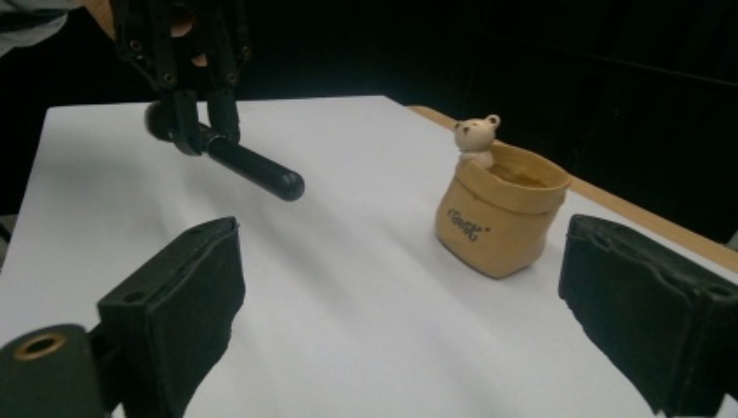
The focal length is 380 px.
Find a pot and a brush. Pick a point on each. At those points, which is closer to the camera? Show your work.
Pot: pixel (502, 216), depth ≈ 25.5 cm
Brush: pixel (256, 171), depth ≈ 20.9 cm
Depths: 20.9 < 25.5
Closer to the camera: brush
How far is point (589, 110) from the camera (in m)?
1.406
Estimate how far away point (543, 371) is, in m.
0.214
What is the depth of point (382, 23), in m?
1.165
